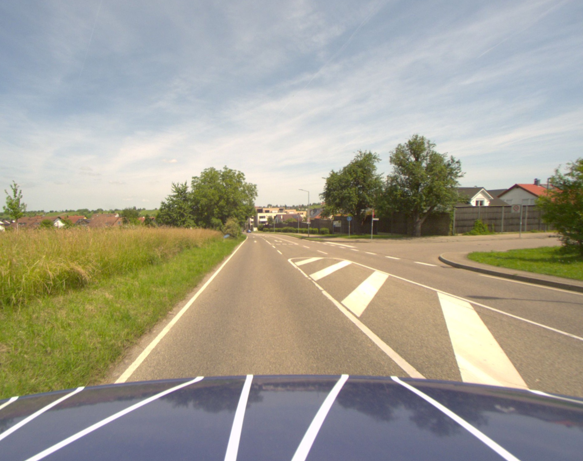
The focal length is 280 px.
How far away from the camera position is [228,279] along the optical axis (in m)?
9.42

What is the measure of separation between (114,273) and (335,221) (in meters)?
44.0

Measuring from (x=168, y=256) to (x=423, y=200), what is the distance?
27.2 m

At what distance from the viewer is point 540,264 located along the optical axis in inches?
562

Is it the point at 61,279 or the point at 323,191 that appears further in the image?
the point at 323,191

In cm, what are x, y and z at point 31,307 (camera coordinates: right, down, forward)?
(-420, 123, 394)

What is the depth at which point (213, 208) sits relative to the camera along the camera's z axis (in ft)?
140

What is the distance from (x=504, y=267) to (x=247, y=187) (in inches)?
1644

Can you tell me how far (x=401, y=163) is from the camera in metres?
32.8

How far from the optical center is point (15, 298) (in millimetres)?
3641

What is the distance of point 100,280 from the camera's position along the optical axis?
229 inches

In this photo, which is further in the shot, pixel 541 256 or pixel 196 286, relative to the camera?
pixel 541 256

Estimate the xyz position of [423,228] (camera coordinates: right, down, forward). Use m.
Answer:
(15.82, -0.22, 37.68)

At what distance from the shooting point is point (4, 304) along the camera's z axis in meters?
3.46

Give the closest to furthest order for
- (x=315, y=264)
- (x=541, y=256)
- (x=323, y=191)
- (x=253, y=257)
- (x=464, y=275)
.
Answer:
(x=464, y=275)
(x=315, y=264)
(x=253, y=257)
(x=541, y=256)
(x=323, y=191)

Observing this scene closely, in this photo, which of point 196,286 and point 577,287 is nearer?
point 196,286

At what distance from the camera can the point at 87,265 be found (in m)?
5.62

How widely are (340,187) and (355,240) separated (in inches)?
418

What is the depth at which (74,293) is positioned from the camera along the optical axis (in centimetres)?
499

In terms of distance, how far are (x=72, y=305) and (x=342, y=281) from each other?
23.4ft

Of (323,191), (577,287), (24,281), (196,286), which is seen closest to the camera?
(24,281)

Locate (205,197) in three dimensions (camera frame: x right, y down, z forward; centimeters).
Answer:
(-1407, -534, 4384)

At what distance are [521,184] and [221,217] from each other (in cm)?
5337
